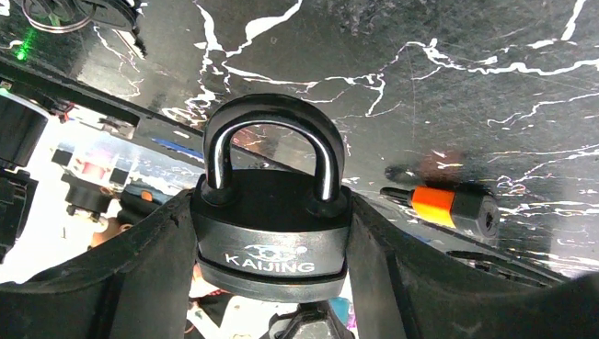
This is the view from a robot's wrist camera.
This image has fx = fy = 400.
Looking through the camera, the point at (42, 326) is about 4.9 centimetres away.
The real-world distance between the point at (432, 4) and the black padlock at (271, 246) is approximately 8.6 centimetres.
Of the point at (143, 290) and the black padlock at (271, 246), the one nearer the lens is the point at (143, 290).
